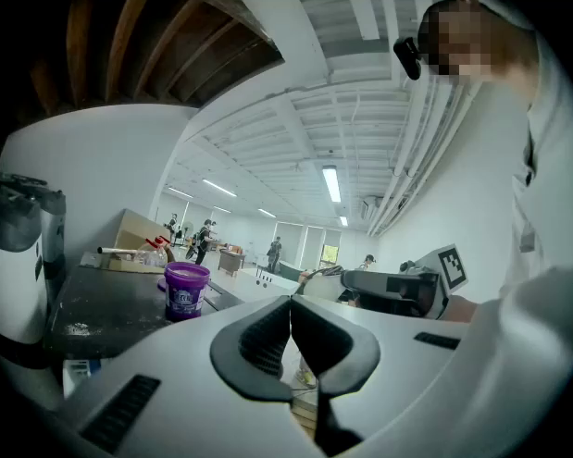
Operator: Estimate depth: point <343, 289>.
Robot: It's about 7.2in away.
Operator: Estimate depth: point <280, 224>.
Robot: It's about 186.4in away.
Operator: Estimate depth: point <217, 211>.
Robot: It's about 190.9in away.
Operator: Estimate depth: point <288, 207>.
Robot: It's about 184.9in away.
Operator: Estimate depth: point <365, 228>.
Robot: It's about 154.3in away.
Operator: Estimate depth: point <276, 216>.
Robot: It's about 179.6in away.
